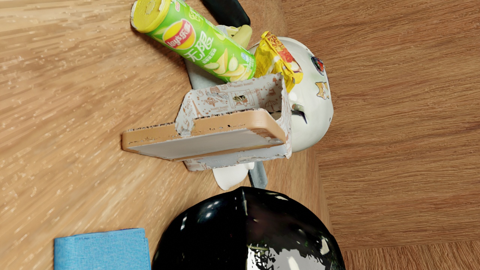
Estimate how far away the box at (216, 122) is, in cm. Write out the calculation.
Edge pixels: (121, 138), (291, 114)
Actual size ≈ 24.7 cm
Size in pixels = √((291 - 121)² + (138 - 114)²) = 172 px
Focal length ≈ 340 px
Depth = focal length · actual size / size in pixels = 340 · 24.7 / 172 = 48.8 cm
